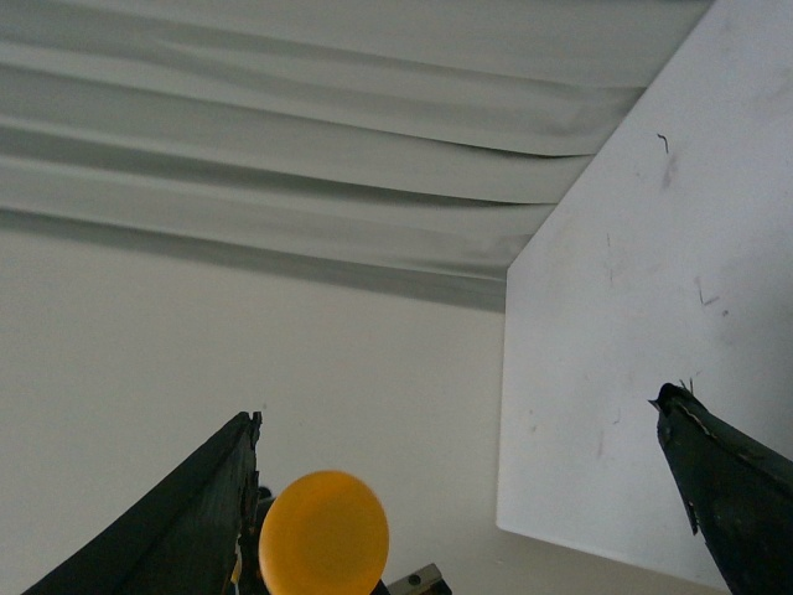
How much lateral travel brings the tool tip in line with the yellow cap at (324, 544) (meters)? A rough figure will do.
Laterally, the yellow cap at (324, 544) lies away from the gripper tips by 0.03 meters left.
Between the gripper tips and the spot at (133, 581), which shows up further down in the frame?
In the frame, the spot at (133, 581) appears further down.
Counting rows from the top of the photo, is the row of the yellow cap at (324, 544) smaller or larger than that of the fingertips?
The row number is larger for the yellow cap at (324, 544).
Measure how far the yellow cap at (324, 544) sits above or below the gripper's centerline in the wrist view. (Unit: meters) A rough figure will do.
The vertical component of the yellow cap at (324, 544)'s offset from the gripper axis, in the wrist image, is 0.06 meters down.
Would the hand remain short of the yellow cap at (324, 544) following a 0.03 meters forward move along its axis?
No.
